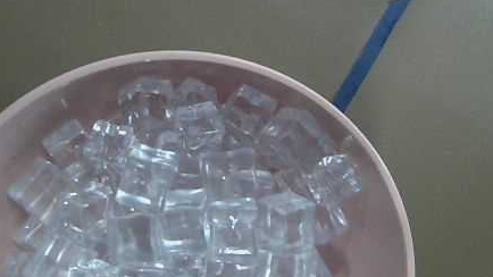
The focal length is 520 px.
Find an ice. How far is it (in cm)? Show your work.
Pixel: (285, 225)
Edges: (285, 251), (286, 191)
Size in the image = √((286 − 285)² + (251 − 191)²) = 60 px
Actual size ≈ 2.9 cm
Distance = focal length × actual size / size in the image = 520 × 2.9 / 60 = 25.1 cm
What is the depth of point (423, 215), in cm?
32.8
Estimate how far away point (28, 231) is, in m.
0.262
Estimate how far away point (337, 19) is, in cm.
30.7
